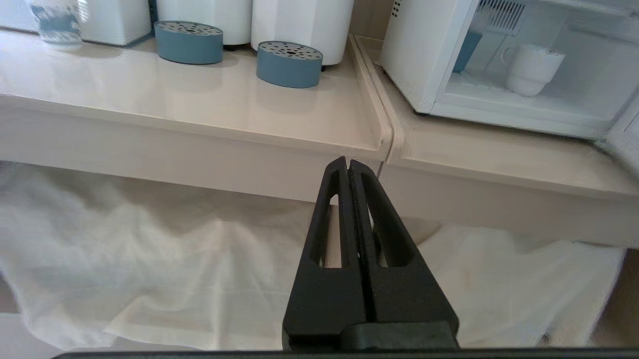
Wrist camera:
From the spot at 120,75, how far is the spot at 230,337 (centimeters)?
54.8 cm
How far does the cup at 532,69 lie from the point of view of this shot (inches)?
21.6 in
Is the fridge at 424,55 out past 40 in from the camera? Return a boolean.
false
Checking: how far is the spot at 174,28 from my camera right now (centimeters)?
58.7 cm
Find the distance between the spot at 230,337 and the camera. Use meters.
0.692 m
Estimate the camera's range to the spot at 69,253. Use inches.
26.4 in
